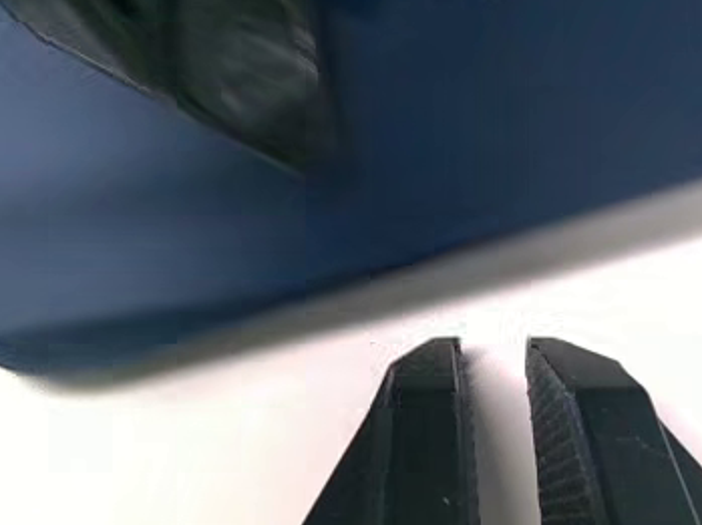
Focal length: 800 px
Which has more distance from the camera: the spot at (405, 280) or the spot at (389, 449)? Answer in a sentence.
Of the spot at (389, 449) and the spot at (405, 280), the one farther from the camera is the spot at (405, 280).

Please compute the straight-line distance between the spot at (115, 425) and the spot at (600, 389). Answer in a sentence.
The spot at (600, 389) lies at a distance from the spot at (115, 425) of about 5.5 centimetres.

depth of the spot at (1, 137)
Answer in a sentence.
The photo places the spot at (1, 137) at a depth of 8.4 centimetres.

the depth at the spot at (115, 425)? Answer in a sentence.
As far as I can tell, the spot at (115, 425) is 9.3 centimetres from the camera.

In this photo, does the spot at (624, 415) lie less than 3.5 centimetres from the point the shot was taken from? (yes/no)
no

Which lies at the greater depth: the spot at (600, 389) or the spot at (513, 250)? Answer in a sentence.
Depth comparison of the spot at (600, 389) and the spot at (513, 250): the farther is the spot at (513, 250).

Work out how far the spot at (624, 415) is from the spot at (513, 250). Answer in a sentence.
Going straight from the spot at (624, 415) to the spot at (513, 250) covers 3.7 centimetres.

